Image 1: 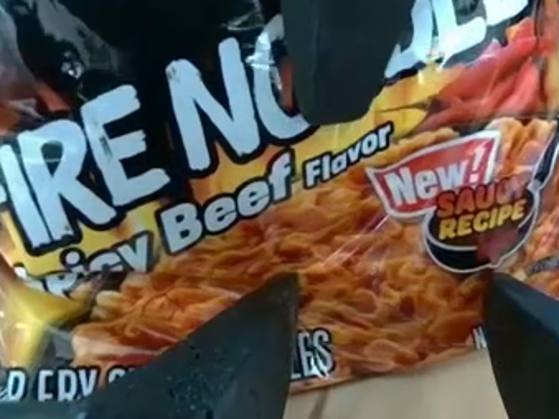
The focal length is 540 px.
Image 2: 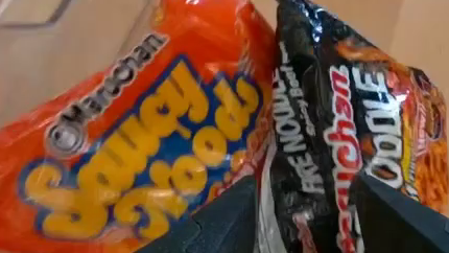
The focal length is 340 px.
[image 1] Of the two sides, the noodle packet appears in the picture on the left.
